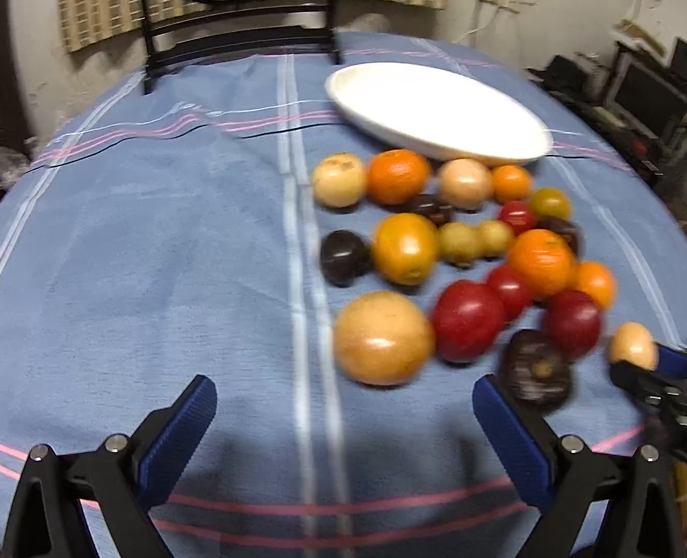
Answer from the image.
Is the spot at pixel (511, 126) located more distant from the camera compared to the spot at pixel (290, 493)? True or false?
true

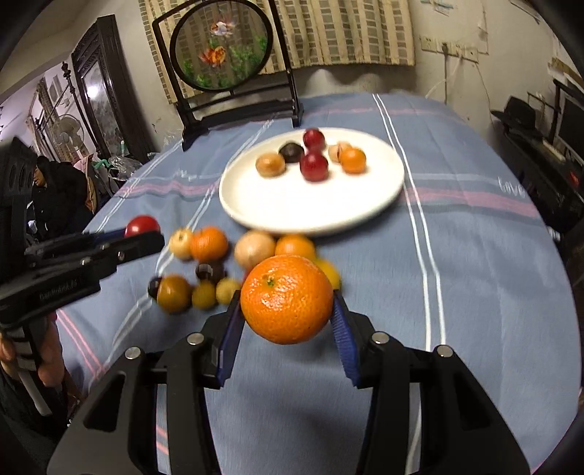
Is the spot at pixel (238, 113) located more distant from the camera compared to the spot at pixel (228, 63)? True or false?
true

